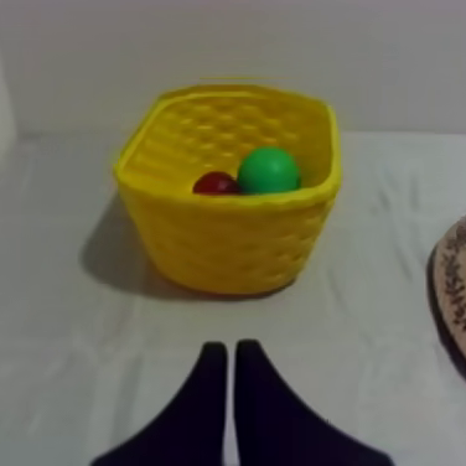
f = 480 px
(1) Does the yellow woven basket stretch wider than 16 inches?
Solution: Nope
(2) What distance is the yellow woven basket from the camera at in inches? No need to be exact. Leave out the unit.
Solution: 15
